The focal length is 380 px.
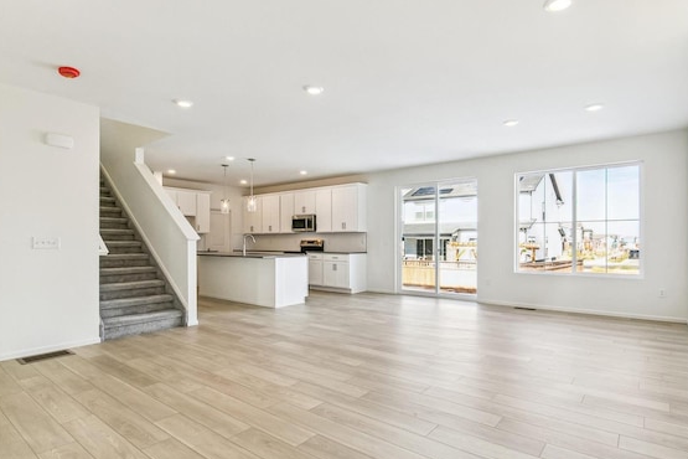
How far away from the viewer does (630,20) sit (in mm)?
2501

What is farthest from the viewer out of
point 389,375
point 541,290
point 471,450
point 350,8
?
point 541,290

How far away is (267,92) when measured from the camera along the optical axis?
3.89 m

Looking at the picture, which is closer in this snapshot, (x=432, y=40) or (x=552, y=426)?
(x=552, y=426)

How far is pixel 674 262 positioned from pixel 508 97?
358 centimetres

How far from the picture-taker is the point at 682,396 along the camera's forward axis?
266 centimetres

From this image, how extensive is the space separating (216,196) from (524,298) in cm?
775

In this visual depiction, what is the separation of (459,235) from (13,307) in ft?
21.3

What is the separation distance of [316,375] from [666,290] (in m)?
5.10

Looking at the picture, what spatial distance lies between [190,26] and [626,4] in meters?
2.89

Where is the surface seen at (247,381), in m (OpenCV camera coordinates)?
(-0.78, 1.23, 3.10)

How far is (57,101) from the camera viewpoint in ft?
13.4

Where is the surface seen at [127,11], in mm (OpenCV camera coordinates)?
(-1415, -1423, 2553)

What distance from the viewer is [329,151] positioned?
6.49 meters

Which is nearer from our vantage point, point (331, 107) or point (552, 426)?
point (552, 426)

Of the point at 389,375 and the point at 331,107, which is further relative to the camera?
the point at 331,107

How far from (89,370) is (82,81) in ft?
8.70

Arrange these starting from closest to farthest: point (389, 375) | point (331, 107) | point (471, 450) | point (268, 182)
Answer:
point (471, 450)
point (389, 375)
point (331, 107)
point (268, 182)

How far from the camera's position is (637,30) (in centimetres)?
262

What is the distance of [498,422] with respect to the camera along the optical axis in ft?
7.62

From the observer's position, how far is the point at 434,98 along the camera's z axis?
3.95m

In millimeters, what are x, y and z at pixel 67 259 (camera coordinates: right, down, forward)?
(-2905, 322, 4120)

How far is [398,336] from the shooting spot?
4456mm
